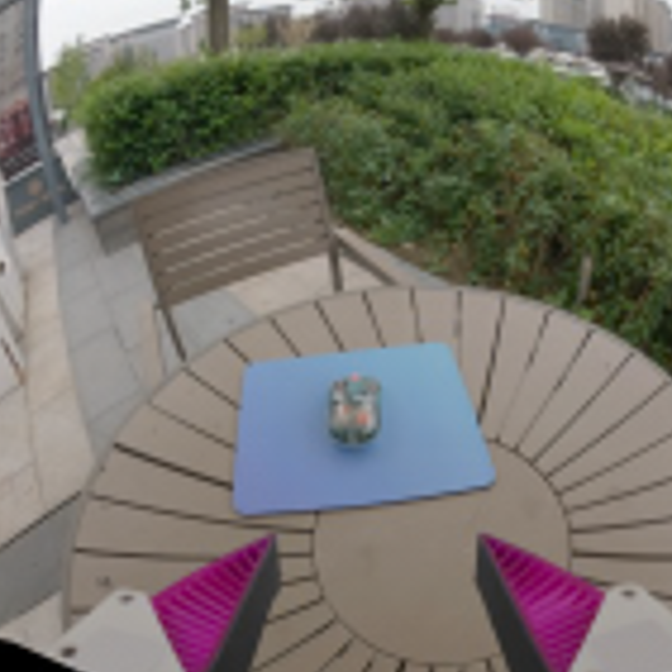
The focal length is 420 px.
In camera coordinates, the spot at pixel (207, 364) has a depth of 55 centimeters.
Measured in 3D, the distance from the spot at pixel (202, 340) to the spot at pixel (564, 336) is 159 centimeters.
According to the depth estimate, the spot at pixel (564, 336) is 54 centimeters from the camera.
